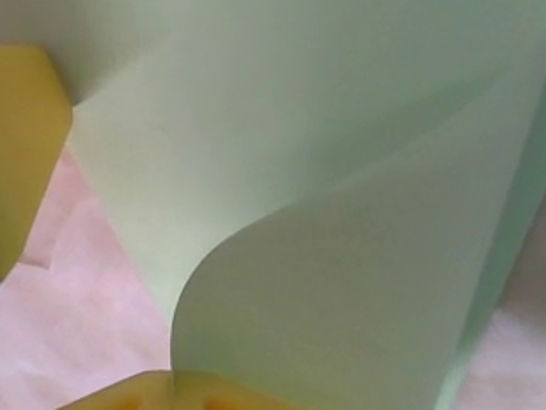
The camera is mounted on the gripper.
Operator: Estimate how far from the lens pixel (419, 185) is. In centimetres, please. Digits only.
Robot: 9.3
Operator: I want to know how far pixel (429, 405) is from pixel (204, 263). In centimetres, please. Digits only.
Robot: 4.0
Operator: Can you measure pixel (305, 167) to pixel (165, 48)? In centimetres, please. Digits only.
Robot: 2.8
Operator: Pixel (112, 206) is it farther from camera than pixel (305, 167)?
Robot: Yes
